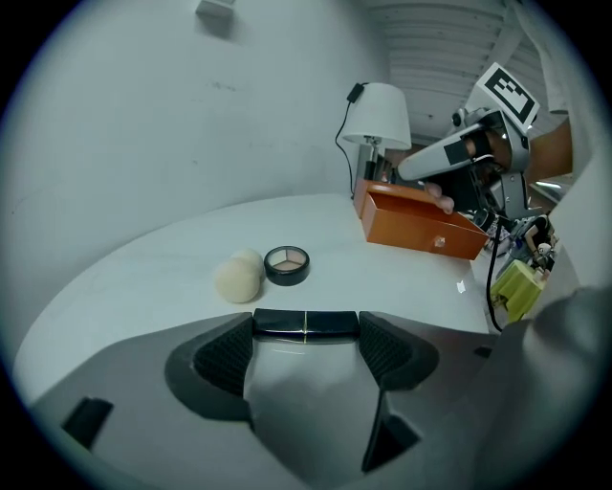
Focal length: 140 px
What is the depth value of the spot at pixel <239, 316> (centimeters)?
7.6
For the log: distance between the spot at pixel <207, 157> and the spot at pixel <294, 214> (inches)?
9.9
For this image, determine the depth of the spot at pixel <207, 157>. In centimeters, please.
26.7
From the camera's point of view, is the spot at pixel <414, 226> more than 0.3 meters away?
no
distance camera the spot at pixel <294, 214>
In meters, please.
0.317
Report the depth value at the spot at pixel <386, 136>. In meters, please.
0.292
